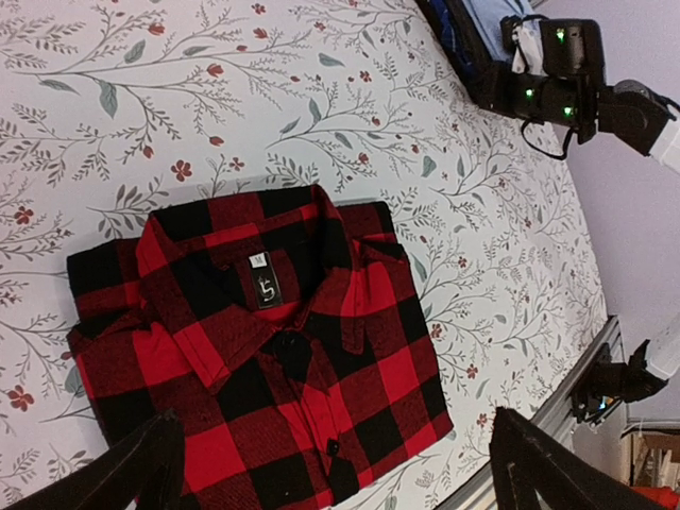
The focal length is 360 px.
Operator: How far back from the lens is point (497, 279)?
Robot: 41.9 centimetres
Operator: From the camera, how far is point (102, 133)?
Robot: 22.9 centimetres
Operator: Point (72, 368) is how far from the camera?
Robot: 19.0 centimetres
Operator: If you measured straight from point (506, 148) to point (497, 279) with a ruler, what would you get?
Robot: 21.9 centimetres
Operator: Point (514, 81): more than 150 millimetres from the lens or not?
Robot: yes
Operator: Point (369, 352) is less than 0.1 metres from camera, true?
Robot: no
